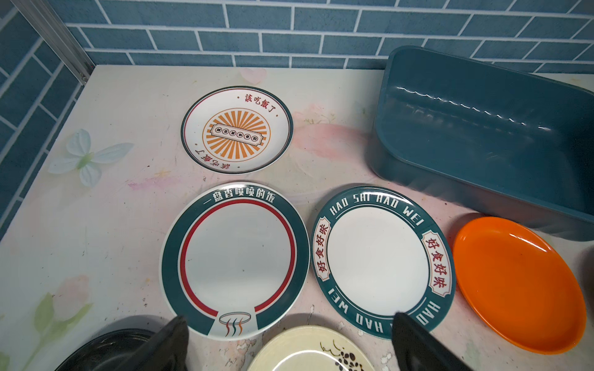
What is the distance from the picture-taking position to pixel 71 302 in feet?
0.798

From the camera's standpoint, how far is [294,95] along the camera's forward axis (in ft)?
1.331

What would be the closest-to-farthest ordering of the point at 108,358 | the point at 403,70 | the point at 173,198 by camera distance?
the point at 108,358 < the point at 173,198 < the point at 403,70

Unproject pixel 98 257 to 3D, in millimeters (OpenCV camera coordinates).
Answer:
(-243, 65, 265)

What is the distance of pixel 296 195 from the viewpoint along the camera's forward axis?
316 mm

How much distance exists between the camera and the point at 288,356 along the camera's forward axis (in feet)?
0.728

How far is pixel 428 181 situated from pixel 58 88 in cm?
66.4

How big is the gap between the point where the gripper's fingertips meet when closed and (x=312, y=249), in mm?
175

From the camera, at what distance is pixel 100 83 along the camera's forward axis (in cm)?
39.8

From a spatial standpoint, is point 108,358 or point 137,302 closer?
point 108,358

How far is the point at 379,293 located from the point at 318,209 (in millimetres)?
128

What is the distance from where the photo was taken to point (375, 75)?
1.442 ft

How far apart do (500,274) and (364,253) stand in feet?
0.576

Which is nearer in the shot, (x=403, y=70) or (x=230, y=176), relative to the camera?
(x=230, y=176)

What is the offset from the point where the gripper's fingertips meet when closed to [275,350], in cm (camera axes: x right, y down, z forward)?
(-1.3, 9.5, 12.7)

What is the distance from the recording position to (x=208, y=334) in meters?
0.223

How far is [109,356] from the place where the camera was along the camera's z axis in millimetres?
212

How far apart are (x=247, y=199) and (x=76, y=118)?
0.341 metres

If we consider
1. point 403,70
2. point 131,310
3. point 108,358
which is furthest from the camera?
point 403,70

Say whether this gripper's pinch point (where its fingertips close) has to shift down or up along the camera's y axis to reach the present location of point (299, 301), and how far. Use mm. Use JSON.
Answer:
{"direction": "down", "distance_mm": 63}

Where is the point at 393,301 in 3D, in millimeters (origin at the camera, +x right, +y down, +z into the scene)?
(130, 114, 257)

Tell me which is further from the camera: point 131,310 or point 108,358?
point 131,310

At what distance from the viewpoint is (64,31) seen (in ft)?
1.276

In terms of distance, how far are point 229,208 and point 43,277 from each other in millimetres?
232

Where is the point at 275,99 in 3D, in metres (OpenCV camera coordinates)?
(-0.025, -0.174, 0.374)

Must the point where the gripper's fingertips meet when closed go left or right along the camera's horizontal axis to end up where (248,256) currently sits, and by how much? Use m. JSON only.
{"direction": "left", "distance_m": 0.052}

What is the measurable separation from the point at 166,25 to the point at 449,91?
0.540 m
